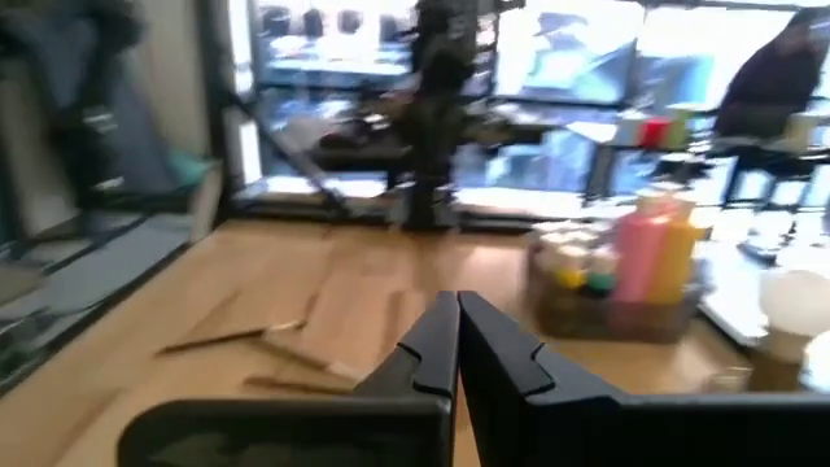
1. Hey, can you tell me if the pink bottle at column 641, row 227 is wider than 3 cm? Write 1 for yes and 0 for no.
1
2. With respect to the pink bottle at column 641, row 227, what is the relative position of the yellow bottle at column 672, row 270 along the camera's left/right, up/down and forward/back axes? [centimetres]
right 4 / down 5 / forward 1
